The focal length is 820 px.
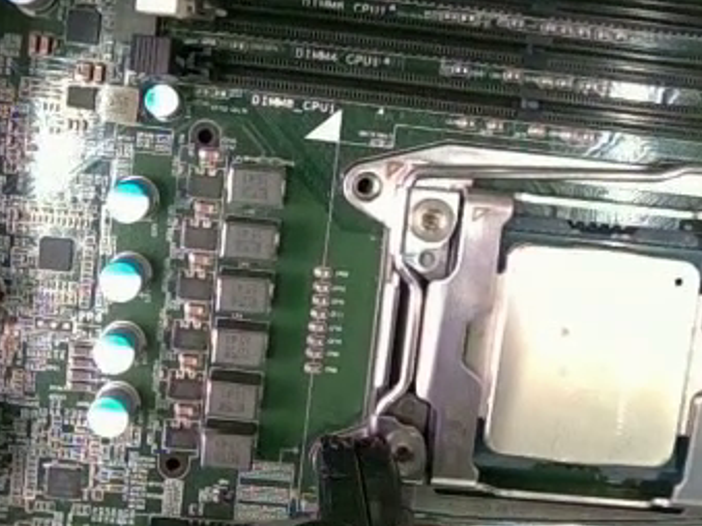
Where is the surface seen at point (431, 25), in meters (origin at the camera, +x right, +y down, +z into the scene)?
(0.016, -0.046, 0.157)

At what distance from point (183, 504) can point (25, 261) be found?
0.06 meters

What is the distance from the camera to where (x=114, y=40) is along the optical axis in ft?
0.51

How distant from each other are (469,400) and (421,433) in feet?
0.04

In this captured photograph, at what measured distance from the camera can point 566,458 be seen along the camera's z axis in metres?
0.17

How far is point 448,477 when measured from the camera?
0.545ft

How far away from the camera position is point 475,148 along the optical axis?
6.40 inches

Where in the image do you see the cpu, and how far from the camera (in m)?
[597,359], 0.164 m

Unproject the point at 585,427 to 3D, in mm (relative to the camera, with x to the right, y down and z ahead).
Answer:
(46, 32, 167)

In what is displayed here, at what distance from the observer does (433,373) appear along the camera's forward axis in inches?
6.45

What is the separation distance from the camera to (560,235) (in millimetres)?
163

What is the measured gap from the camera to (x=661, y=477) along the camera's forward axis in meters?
0.17

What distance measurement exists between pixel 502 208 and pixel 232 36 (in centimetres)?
6.1

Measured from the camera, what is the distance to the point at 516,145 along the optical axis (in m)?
0.16

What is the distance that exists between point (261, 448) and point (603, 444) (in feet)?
0.22

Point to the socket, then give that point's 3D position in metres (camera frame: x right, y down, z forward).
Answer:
(421,313), at (0.014, 0.010, 0.163)
